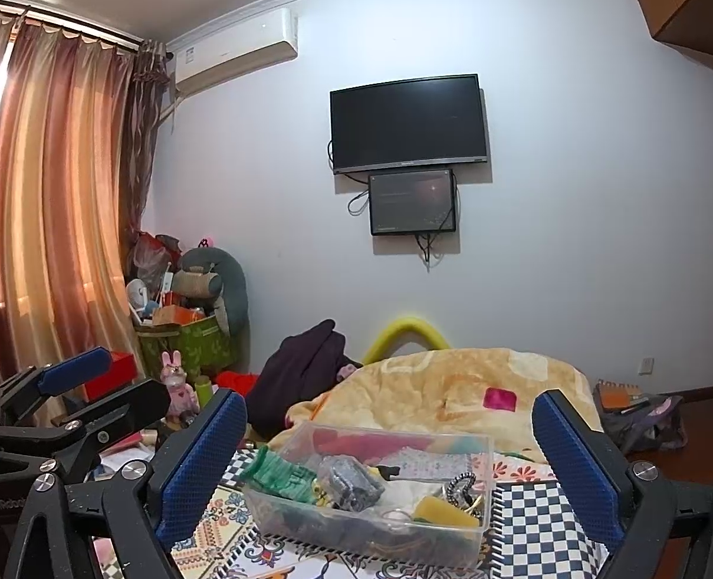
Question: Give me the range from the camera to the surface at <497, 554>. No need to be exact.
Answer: Depth: 28 cm.

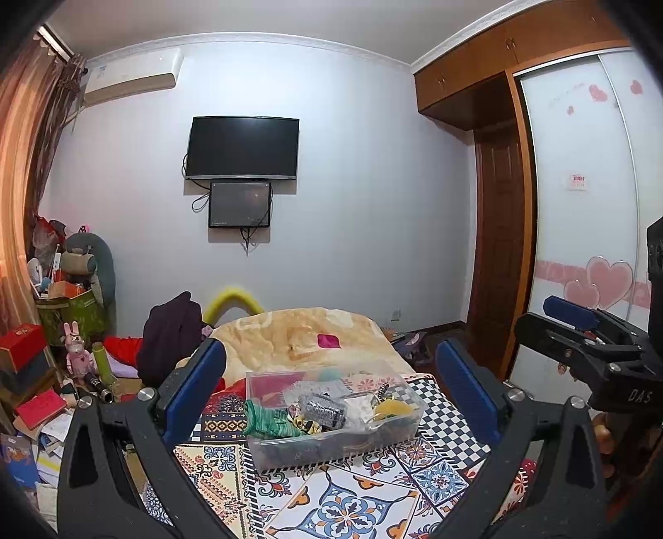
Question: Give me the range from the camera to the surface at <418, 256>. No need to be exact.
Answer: Depth: 208 cm.

